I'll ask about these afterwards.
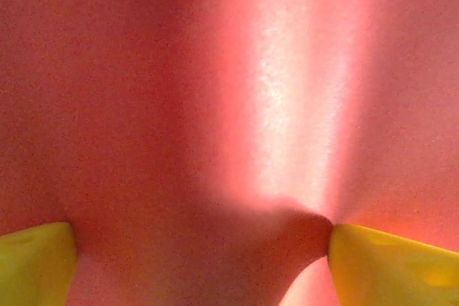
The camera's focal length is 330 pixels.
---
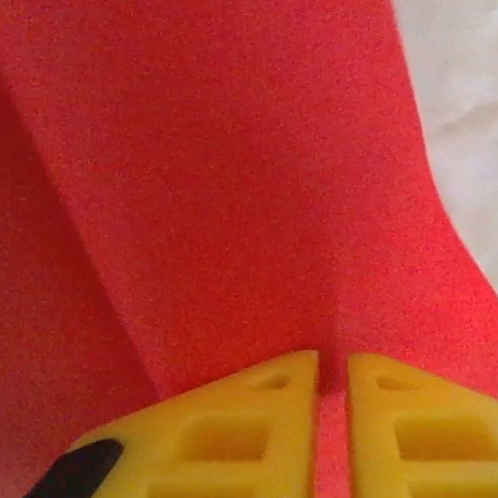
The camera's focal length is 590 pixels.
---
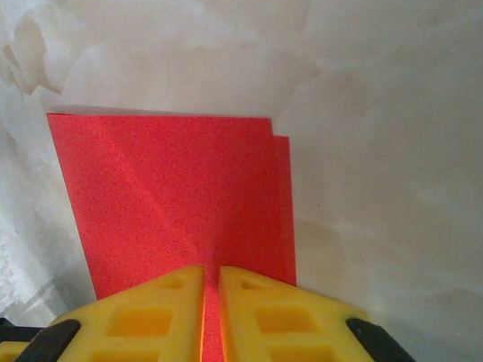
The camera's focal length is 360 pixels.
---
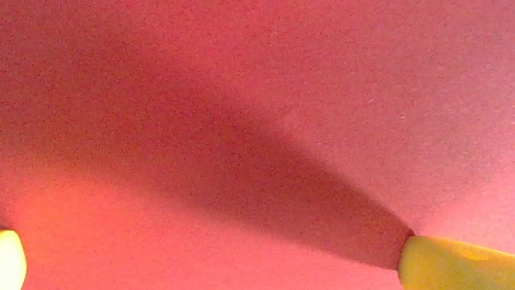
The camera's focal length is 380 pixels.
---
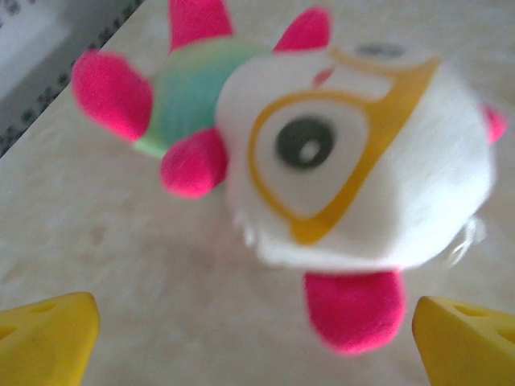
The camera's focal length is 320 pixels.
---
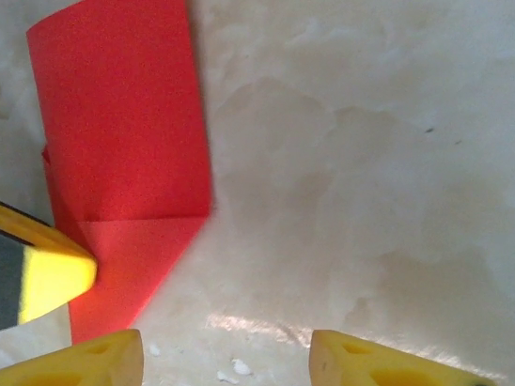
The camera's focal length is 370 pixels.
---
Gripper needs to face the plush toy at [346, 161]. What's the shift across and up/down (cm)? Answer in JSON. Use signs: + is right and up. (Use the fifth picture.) {"right_cm": 3, "up_cm": 4}
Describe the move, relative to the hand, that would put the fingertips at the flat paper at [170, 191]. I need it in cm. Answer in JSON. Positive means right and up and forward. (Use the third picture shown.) {"right_cm": -1, "up_cm": 2, "forward_cm": 1}
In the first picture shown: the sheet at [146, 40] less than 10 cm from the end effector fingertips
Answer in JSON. {"value": true}
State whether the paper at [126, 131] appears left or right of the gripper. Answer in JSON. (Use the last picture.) {"value": "left"}
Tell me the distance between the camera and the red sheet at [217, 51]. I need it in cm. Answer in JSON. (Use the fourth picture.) {"value_cm": 7}
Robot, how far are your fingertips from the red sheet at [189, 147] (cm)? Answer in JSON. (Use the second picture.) {"value_cm": 4}
